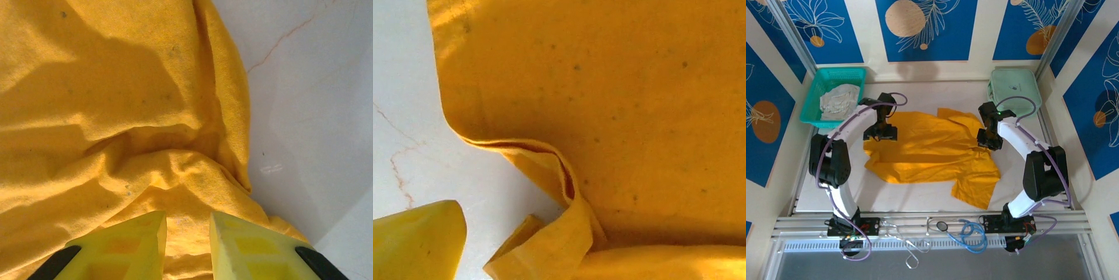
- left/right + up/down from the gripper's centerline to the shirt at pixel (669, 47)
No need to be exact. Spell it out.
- right by thirty millimetres, up by twenty-four millimetres
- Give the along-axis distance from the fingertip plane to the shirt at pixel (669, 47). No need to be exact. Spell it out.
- eighty-five millimetres
